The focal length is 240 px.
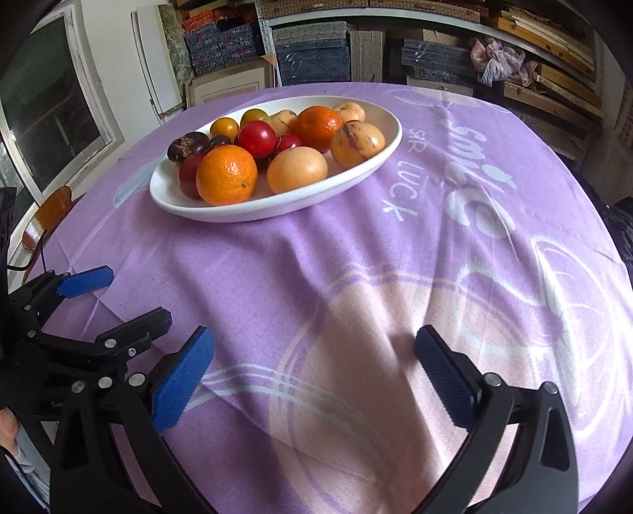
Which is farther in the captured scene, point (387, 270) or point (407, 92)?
point (407, 92)

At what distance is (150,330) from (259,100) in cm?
50.3

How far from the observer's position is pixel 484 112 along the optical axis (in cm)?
33.8

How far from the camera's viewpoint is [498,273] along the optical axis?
0.422ft

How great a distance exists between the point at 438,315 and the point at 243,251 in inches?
5.22

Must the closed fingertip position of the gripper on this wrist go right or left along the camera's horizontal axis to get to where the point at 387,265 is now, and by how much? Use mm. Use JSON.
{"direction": "right", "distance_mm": 44}

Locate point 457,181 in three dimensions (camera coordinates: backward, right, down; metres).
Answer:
(-0.185, 0.131, -0.072)

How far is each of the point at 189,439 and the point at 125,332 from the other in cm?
6.8

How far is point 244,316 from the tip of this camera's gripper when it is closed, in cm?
4.1

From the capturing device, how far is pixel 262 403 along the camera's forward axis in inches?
4.03

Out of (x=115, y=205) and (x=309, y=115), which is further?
(x=115, y=205)

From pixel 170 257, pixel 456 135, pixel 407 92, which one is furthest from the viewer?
pixel 407 92

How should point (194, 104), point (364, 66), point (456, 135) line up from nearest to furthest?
point (456, 135), point (364, 66), point (194, 104)

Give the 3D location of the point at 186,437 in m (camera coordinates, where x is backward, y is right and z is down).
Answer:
(-0.091, -0.068, 0.094)

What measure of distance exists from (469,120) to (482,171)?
193 mm

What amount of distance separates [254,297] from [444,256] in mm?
124

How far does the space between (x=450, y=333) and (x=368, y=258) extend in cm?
6.7

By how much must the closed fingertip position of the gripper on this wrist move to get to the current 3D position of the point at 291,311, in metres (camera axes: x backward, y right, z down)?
(-0.005, -0.013, -0.008)

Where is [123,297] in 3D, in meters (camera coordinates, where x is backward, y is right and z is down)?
(-0.155, -0.158, 0.031)

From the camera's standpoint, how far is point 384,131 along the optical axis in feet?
0.669

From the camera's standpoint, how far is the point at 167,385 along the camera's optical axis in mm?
61

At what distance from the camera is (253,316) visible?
0.134 metres

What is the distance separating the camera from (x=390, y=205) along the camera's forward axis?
6.93 inches

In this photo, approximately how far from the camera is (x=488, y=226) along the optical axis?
15.3cm

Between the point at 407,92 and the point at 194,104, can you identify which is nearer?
the point at 407,92

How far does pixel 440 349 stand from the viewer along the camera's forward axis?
0.273 feet

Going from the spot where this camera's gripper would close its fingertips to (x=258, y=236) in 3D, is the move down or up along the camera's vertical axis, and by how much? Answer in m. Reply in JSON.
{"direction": "up", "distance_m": 0.053}
